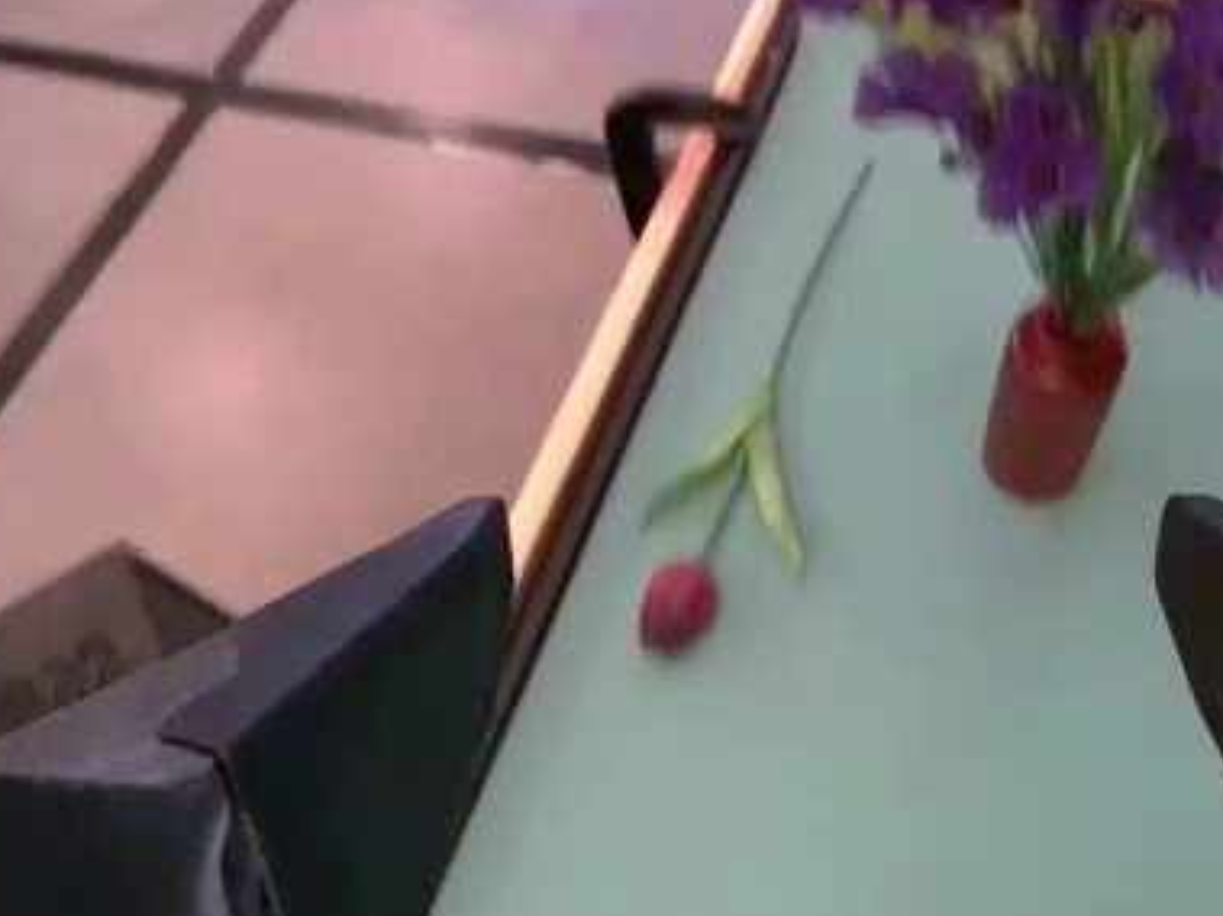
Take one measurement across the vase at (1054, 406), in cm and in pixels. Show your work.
Real span ~ 4.9 cm
Edges: (995, 390), (1104, 420)
Span in the image = sqrt((1104 - 995)**2 + (420 - 390)**2) = 113 px
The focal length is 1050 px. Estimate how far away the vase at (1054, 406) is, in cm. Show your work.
Distance = focal length * real span / span in the image = 1050 * 4.9 / 113 = 45.5 cm
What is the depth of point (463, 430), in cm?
156.0
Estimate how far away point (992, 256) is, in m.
0.61
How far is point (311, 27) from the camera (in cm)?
209.6
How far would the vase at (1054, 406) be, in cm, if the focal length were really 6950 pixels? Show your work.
Distance = focal length * real span / span in the image = 6950 * 4.9 / 113 = 301.4 cm
